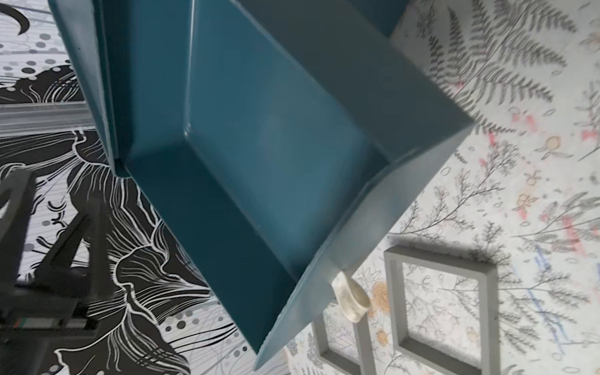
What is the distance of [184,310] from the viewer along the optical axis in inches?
26.65

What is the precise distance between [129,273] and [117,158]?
1.497ft

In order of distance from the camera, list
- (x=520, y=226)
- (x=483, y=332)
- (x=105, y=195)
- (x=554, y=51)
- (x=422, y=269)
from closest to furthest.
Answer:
(x=554, y=51) → (x=520, y=226) → (x=483, y=332) → (x=422, y=269) → (x=105, y=195)

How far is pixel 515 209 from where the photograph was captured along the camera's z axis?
240 millimetres

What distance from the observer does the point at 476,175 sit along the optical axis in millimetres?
262

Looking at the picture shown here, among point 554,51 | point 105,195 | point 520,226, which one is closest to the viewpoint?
point 554,51

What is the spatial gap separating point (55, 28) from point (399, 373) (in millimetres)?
670

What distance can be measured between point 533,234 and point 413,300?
14.9 cm

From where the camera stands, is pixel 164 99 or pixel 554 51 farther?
pixel 164 99

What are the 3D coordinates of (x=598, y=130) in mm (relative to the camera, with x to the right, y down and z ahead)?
(184, -33, 193)

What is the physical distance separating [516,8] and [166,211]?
29.0cm

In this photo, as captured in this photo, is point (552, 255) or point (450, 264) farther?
point (450, 264)

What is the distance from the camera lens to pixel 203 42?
0.258 meters

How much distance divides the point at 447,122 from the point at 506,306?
221 mm

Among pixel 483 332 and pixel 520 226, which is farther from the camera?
pixel 483 332

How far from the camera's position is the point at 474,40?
0.247 metres

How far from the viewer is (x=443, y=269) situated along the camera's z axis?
279 mm

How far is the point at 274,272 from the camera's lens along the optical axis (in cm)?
26.5

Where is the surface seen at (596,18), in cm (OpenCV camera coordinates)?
(17.3, -9.1, 18.8)

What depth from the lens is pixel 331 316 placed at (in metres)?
0.479

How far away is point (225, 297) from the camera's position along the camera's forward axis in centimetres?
24.6

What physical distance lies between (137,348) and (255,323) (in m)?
0.500

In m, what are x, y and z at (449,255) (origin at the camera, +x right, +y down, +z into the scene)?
(0.139, 0.060, 0.294)
